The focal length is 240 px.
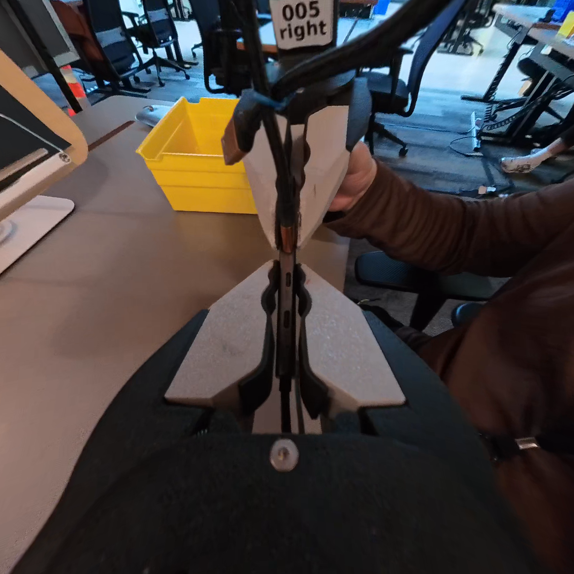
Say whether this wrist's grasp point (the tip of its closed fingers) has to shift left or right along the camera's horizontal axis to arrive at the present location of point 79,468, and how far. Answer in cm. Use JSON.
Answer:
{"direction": "left", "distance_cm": 4.4}

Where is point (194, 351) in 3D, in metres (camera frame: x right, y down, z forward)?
(-0.030, 0.021, 0.078)

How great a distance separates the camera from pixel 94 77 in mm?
2079

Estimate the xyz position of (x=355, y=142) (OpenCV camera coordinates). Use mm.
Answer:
(40, -85, 142)

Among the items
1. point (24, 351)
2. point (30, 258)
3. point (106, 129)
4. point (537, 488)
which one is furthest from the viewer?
point (106, 129)

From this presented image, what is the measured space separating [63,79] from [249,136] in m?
1.038

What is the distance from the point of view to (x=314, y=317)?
9.2 cm

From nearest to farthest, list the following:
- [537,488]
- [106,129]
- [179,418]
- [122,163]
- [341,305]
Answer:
1. [179,418]
2. [341,305]
3. [537,488]
4. [122,163]
5. [106,129]

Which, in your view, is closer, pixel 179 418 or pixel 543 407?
pixel 179 418

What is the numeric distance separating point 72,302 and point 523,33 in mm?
3452

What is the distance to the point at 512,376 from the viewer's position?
0.822 feet

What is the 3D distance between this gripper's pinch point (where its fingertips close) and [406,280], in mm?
331

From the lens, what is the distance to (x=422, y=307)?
0.510m

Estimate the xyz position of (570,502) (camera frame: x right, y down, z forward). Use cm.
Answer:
(22.5, 17.1, 19.1)

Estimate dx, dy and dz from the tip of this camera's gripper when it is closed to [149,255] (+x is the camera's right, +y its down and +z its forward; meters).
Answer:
(-0.199, -0.031, 0.199)

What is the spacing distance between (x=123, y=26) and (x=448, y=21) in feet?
8.420

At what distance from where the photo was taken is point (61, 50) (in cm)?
70.3

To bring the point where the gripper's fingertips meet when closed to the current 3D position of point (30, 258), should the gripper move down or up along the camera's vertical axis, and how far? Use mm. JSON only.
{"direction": "up", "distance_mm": 26}

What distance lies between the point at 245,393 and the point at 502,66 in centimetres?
404.5

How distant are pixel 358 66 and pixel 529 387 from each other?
0.320 meters

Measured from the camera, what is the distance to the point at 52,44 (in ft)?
2.238

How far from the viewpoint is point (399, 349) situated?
7.9cm

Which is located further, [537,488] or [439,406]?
[537,488]

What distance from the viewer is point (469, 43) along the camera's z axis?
4.210 metres

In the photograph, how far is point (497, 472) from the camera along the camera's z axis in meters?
0.224

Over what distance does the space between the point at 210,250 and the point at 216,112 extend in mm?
290
